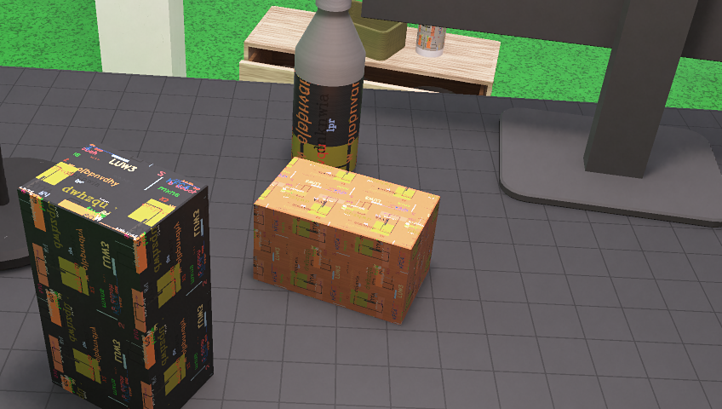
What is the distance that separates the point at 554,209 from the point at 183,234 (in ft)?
1.348

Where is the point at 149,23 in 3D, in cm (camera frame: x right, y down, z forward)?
(-53.6, -45.9, 222.6)

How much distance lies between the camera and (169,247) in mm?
505

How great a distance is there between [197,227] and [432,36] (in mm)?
1349

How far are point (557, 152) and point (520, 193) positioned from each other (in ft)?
0.292

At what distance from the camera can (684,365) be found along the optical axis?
0.656 meters

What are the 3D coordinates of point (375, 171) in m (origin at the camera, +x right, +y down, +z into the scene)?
(0.014, -0.031, 0.841)

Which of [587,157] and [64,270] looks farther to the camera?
[587,157]

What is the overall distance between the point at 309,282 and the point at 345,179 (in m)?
0.085

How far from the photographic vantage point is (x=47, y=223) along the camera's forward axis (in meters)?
0.506

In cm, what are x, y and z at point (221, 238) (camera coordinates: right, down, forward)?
(-11.7, 2.8, 73.9)

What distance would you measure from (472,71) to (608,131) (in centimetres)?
99.3

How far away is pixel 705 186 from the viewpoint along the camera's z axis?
2.774 ft

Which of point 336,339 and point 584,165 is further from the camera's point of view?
point 584,165

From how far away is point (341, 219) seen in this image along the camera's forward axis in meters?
0.647

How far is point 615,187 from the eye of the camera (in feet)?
2.726

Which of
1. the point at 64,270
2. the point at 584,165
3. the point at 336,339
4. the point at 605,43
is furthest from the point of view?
the point at 584,165

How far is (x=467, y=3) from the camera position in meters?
0.799

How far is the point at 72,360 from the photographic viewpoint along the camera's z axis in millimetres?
568

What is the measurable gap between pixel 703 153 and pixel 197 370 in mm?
576

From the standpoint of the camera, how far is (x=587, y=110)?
97.5 centimetres

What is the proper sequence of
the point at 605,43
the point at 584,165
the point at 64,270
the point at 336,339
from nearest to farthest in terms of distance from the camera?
1. the point at 64,270
2. the point at 336,339
3. the point at 605,43
4. the point at 584,165

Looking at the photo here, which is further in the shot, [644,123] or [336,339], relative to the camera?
[644,123]
